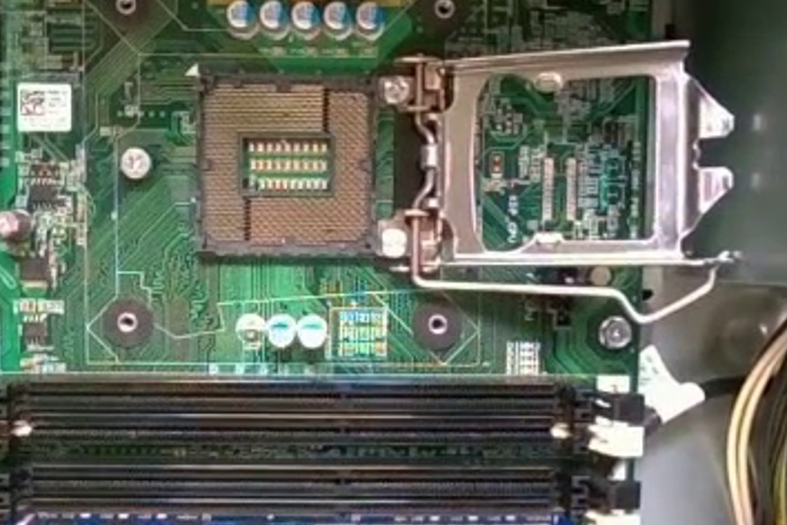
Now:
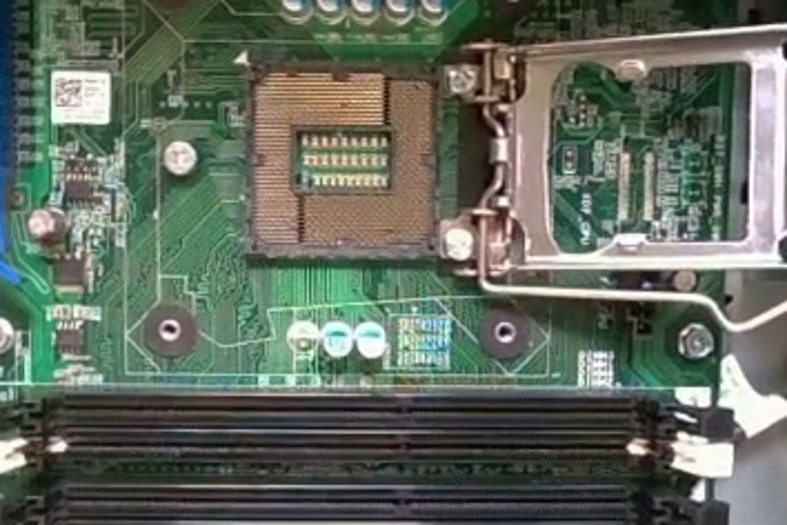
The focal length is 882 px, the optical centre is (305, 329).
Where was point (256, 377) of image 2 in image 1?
[207, 365]
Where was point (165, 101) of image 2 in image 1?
[122, 110]
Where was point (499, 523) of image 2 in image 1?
[431, 501]
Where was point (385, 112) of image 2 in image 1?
[325, 121]
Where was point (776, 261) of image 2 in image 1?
[679, 258]
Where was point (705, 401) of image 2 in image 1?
[625, 388]
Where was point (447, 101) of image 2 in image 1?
[383, 110]
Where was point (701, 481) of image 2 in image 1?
[620, 462]
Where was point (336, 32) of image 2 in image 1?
[280, 46]
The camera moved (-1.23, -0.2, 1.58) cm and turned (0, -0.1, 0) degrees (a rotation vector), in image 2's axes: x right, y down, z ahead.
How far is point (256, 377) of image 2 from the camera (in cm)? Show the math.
Match in image 1: (207, 365)
Lens distortion: small
With the camera's turn undone = (207, 365) rotated by (0, 0.1, 0) degrees = (209, 365)
Shift in x = 209 - 256 = -47 px
Pixels from centre = 209 - 305 = -96 px
Depth = (focal length * move right - pixels from centre * move ahead) / shift = (882 * (-1.23) - (-96) * 1.58) / (-47) = (-1084.86 - (-151.68)) / (-47) = -933.18 / (-47) = 19.9 cm
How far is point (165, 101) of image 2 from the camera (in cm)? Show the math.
Match in image 1: (122, 110)
Lens distortion: small
With the camera's turn undone = (122, 110) rotated by (0, 0.1, 0) degrees = (124, 110)
Shift in x = 124 - 165 = -41 px
Pixels from centre = 124 - 305 = -181 px
Depth = (focal length * move right - pixels from centre * move ahead) / shift = (882 * (-1.23) - (-181) * 1.58) / (-41) = (-1084.86 - (-285.98)) / (-41) = -798.88 / (-41) = 19.5 cm
